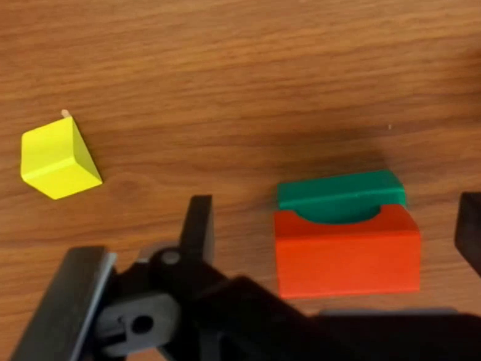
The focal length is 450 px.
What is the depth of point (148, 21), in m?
0.222
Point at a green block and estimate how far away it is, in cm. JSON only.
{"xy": [336, 200], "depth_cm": 21.4}
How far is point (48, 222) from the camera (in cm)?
25.2
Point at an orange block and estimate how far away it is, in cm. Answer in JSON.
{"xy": [355, 259], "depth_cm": 19.6}
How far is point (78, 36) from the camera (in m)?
0.225
